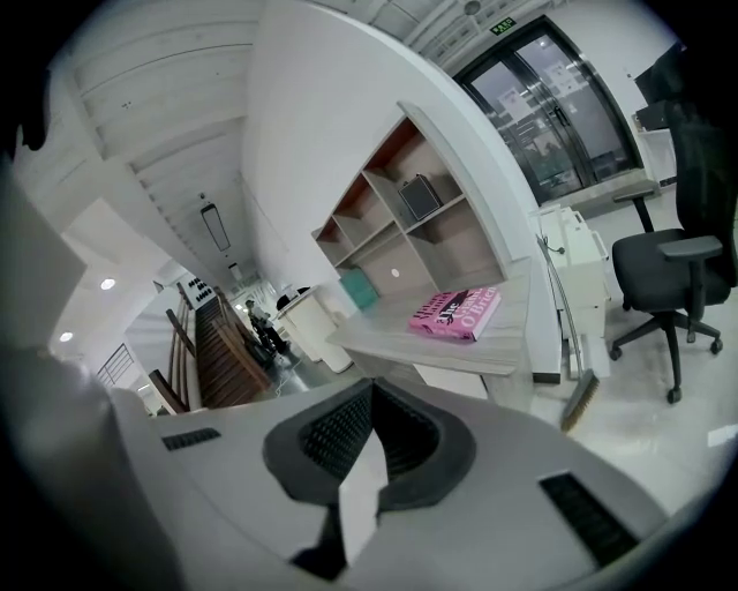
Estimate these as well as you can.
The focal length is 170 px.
Input: please estimate depth for the staircase at pixel 219,352
Options: 271.8 centimetres | 64.4 centimetres | 558.1 centimetres | 132.3 centimetres
Output: 271.8 centimetres
Input: How do the spot at 346,259 and the spot at 226,200 compare, which is closer to the camera?
Options: the spot at 226,200 | the spot at 346,259
Output: the spot at 346,259
Input: Give the depth of the spot at 439,254 relative to the camera.
Options: 68.0 centimetres | 36.0 centimetres | 19.1 centimetres | 10.1 centimetres
Output: 68.0 centimetres
Input: what is distance of the spot at 378,180 to the camera
Options: 98.7 centimetres | 57.5 centimetres | 33.5 centimetres
Output: 57.5 centimetres
Input: Depth comparison between the spot at 275,381 and the spot at 391,155: which is farther?
Options: the spot at 391,155 | the spot at 275,381
Output: the spot at 275,381
Input: I'm wondering how far the staircase at pixel 219,352 is from the spot at 439,254.
Options: 412.6 centimetres | 2978.1 centimetres | 1541.0 centimetres | 797.4 centimetres
Output: 412.6 centimetres
Input: Give the 3D distance separating the spot at 226,200 and the spot at 378,180.
Options: 488.9 centimetres | 264.2 centimetres | 1674.2 centimetres | 904.7 centimetres
Output: 264.2 centimetres
